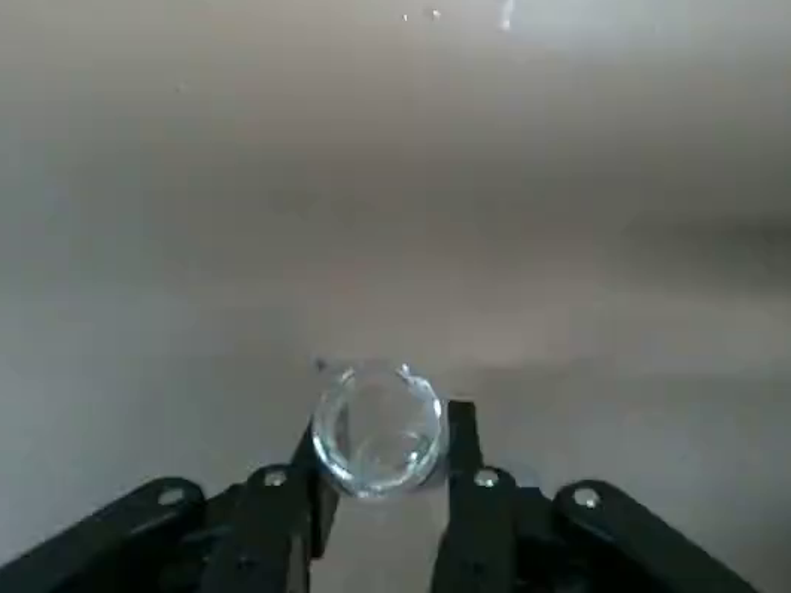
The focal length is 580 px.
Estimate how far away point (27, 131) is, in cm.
24.6
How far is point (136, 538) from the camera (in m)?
0.09
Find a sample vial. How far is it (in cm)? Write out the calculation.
Pixel: (379, 429)
Endpoints: (310, 429), (447, 429)
Size in pixels = 447 − 310 = 137 px
Physical size ≈ 3.1 cm
Distance from the camera = focal length × physical size / size in pixels = 580 × 3.1 / 137 = 13.1 cm
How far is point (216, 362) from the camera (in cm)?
20.9
